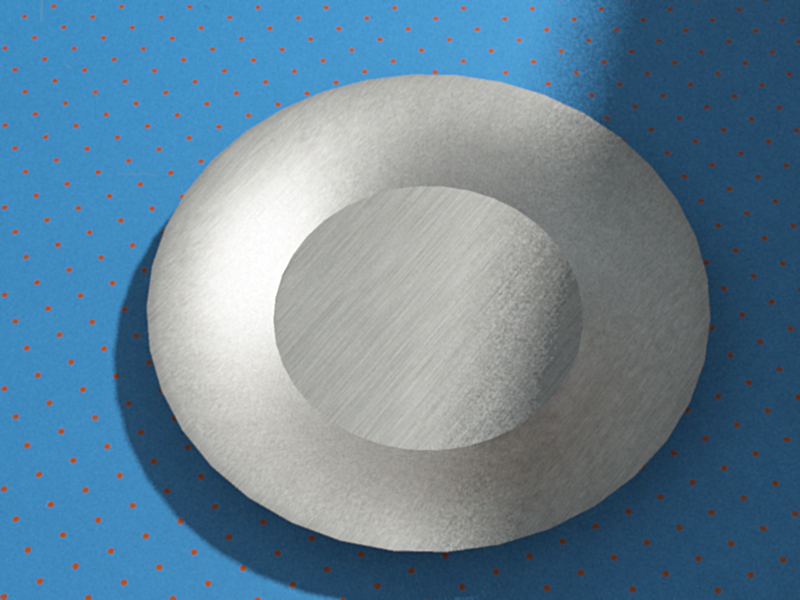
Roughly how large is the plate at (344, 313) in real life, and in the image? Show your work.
Physical size ≈ 15.9 cm
Endpoints: (147, 313), (709, 313)
Size in the image = 709 - 147 = 562 px
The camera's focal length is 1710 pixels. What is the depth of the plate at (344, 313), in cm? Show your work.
Distance from the camera = focal length × physical size / size in the image = 1710 × 15.9 / 562 = 48.4 cm
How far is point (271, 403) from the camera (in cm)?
47.8
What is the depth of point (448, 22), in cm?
56.2
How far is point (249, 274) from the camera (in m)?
0.502
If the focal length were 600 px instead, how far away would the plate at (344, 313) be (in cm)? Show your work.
Distance from the camera = focal length × physical size / size in the image = 600 × 15.9 / 562 = 17.0 cm
